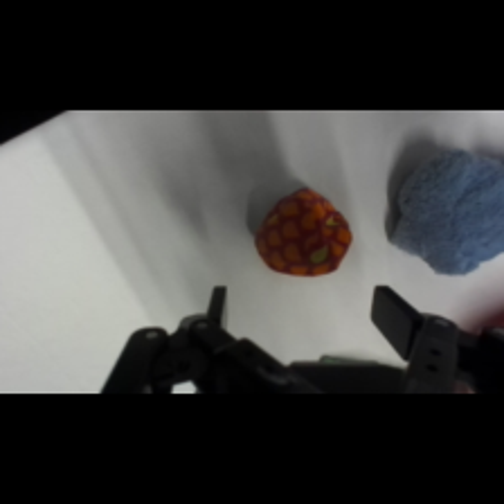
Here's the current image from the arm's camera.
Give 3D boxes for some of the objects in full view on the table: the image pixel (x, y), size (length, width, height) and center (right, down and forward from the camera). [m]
- orange patterned bean bag: [304, 235], [0.055, 0.050, 0.061], [0.033, -0.014, 0.191] m

